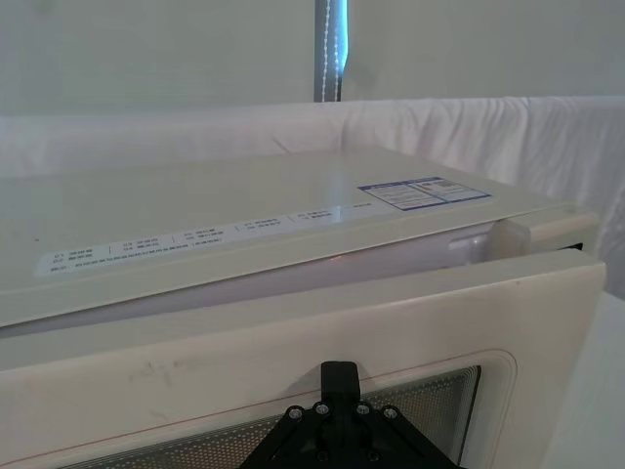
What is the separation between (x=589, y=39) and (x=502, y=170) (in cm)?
53.1

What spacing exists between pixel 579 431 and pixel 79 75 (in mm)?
802

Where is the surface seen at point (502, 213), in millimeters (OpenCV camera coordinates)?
(139, -16, 284)

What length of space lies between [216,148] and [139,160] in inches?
3.31

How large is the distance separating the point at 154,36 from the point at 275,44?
200 millimetres

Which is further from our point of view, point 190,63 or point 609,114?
point 609,114

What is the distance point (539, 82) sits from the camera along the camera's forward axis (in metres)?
0.91

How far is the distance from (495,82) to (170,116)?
0.75m

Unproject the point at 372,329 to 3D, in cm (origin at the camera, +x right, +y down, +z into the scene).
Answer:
(2.6, 4.3, 17.4)

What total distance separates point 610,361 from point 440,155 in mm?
355

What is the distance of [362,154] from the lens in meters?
0.49

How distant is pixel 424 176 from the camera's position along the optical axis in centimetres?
38.4

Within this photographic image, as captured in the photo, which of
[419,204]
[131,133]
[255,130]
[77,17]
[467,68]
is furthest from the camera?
[467,68]

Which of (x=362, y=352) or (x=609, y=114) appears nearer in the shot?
(x=362, y=352)

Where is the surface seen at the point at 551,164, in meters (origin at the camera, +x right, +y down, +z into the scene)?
(0.441, -0.131, 0.715)

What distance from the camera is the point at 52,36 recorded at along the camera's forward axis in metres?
0.56

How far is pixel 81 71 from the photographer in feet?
1.94

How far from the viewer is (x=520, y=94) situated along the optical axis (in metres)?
0.90

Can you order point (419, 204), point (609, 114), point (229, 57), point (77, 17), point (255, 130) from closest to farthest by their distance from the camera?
point (419, 204)
point (255, 130)
point (77, 17)
point (229, 57)
point (609, 114)

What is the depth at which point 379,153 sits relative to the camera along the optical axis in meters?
0.50

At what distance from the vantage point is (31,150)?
1.229 feet

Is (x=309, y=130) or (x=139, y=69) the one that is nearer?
(x=309, y=130)

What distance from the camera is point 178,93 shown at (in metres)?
0.65
